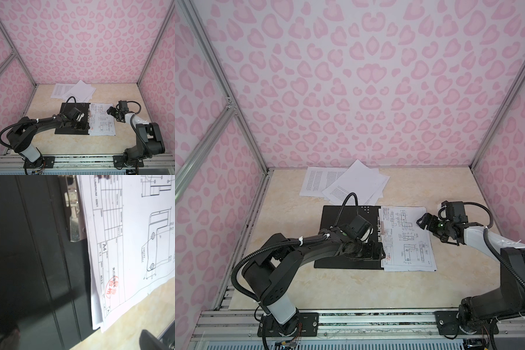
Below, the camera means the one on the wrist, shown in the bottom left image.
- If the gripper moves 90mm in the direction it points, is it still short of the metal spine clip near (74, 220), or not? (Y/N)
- N
